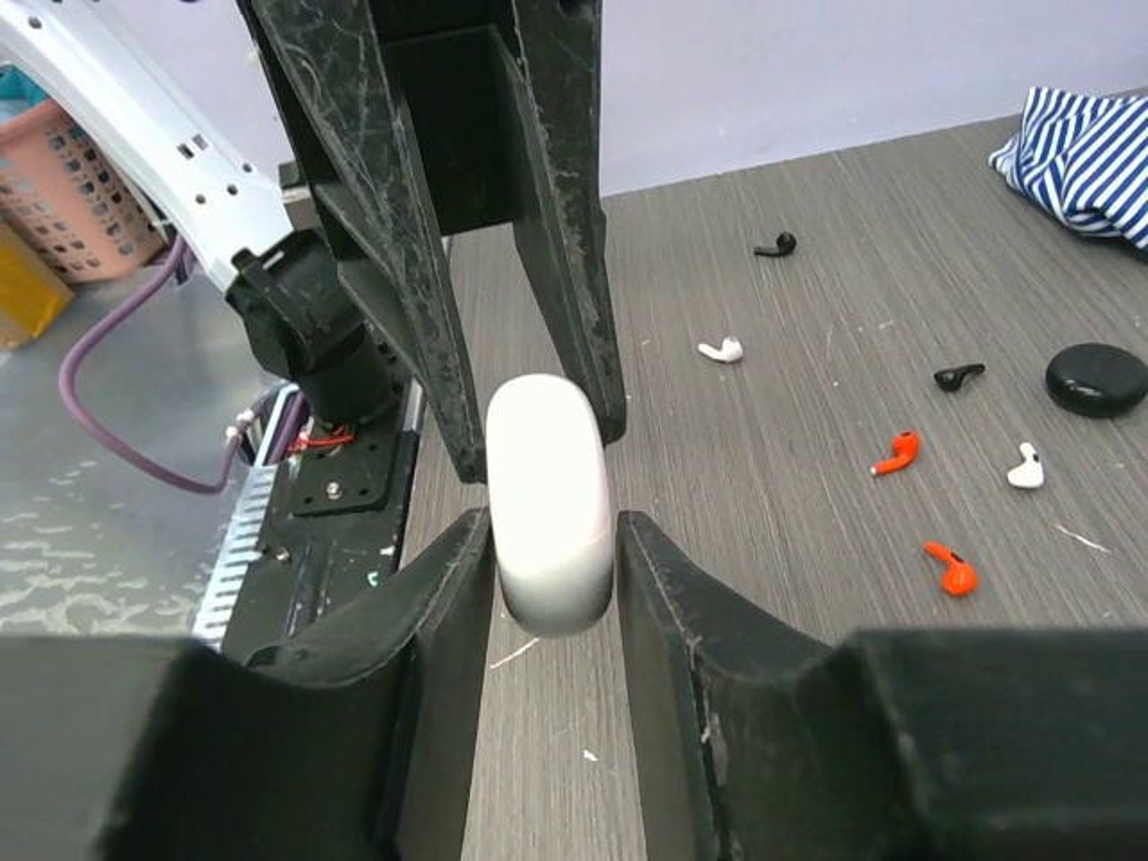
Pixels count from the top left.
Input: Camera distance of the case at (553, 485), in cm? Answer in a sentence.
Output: It's 11.5 cm away.
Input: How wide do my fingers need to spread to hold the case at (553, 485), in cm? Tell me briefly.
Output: roughly 2.0 cm
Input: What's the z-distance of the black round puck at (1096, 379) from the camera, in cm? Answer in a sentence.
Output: It's about 39.2 cm away.
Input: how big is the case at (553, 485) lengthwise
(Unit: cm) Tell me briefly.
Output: around 4.6 cm
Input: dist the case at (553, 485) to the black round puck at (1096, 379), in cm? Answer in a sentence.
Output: The distance is about 41.1 cm.
